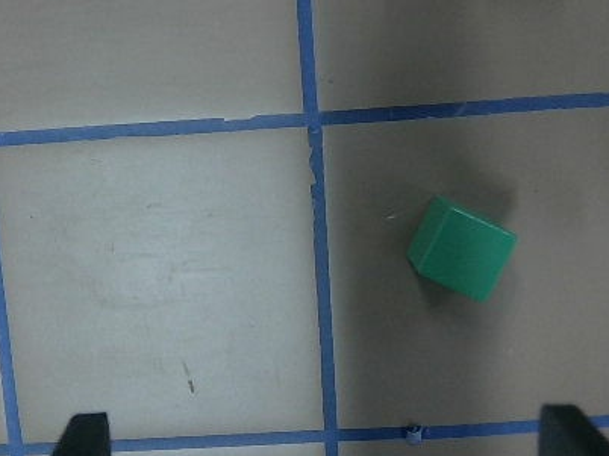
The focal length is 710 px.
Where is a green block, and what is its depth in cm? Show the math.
Pixel: (461, 252)
Edge pixels: (418, 229), (500, 270)
Apparent size = sqrt((500 - 418)^2 + (270 - 229)^2) = 92 px
Actual size ≈ 6.0 cm
Depth = focal length * actual size / apparent size = 710 * 6.0 / 92 = 46.3 cm
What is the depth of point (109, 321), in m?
0.540
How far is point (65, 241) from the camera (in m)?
0.527
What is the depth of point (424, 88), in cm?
49.5
